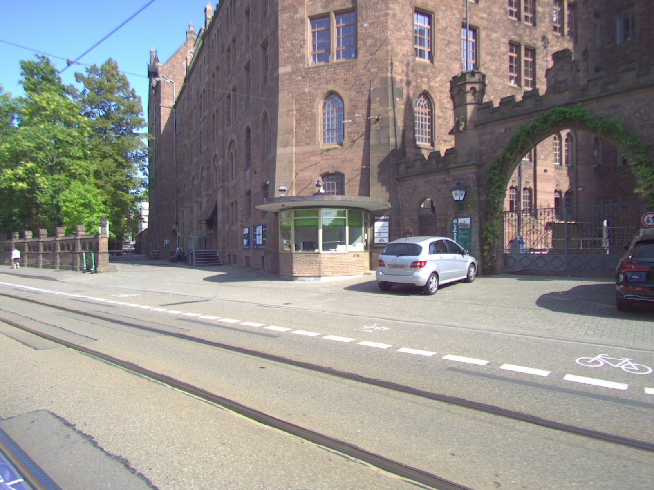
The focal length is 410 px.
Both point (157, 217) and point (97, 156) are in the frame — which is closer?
point (97, 156)

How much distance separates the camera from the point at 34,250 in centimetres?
3099

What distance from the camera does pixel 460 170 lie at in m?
15.9

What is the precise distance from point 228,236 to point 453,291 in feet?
67.2

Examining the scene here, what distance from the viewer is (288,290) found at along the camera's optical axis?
14.2 m

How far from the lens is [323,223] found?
15.8 metres

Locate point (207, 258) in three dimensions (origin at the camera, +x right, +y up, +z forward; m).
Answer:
(-10.14, -1.10, 34.12)

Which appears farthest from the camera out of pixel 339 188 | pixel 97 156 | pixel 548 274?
pixel 97 156

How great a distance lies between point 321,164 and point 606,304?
1288cm

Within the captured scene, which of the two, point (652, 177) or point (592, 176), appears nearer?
point (652, 177)

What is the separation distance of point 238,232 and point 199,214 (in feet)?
45.2

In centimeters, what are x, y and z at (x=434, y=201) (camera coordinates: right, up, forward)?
(440, 173, 1703)

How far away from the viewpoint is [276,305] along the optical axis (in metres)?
11.0

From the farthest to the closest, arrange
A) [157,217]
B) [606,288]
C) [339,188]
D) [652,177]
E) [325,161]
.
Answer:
[157,217]
[652,177]
[339,188]
[325,161]
[606,288]

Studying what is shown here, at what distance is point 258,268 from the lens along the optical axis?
22.4 meters

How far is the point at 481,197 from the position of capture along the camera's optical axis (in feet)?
51.4

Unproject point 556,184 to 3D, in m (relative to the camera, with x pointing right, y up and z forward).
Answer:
(13.43, 3.46, 24.71)

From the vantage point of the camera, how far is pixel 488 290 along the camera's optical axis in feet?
39.9

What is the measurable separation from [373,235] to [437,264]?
6.30m

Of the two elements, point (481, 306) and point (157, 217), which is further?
point (157, 217)

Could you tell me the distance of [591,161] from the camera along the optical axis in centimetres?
2612

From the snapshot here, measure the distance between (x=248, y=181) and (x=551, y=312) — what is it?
61.5 feet

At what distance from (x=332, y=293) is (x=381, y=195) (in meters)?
6.82
